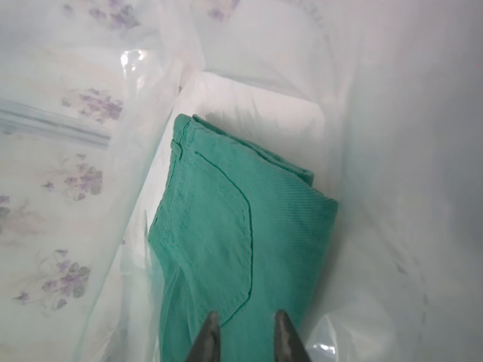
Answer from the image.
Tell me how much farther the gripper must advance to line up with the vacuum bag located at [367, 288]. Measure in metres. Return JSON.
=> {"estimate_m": 0.036}
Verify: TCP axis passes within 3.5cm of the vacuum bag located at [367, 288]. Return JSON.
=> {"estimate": false}
